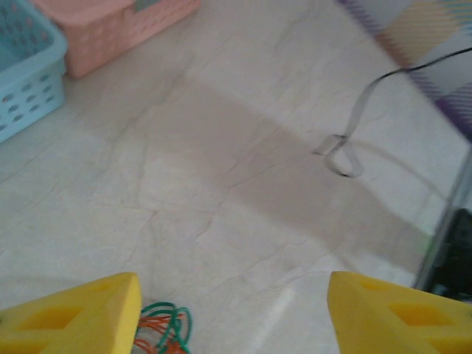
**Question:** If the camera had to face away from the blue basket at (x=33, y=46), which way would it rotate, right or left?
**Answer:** Right.

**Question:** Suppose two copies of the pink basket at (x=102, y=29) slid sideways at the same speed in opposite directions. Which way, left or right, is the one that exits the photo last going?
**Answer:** Right.

